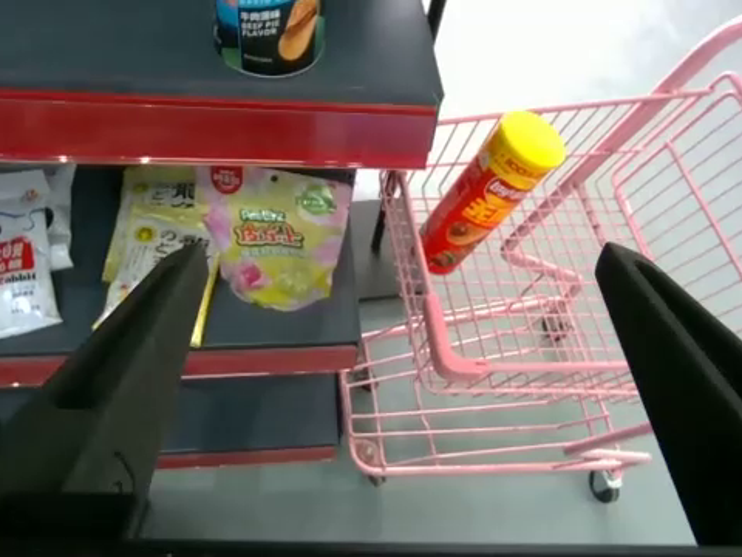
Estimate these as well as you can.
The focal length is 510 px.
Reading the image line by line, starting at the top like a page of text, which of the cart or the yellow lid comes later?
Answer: the cart
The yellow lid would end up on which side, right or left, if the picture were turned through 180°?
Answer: left
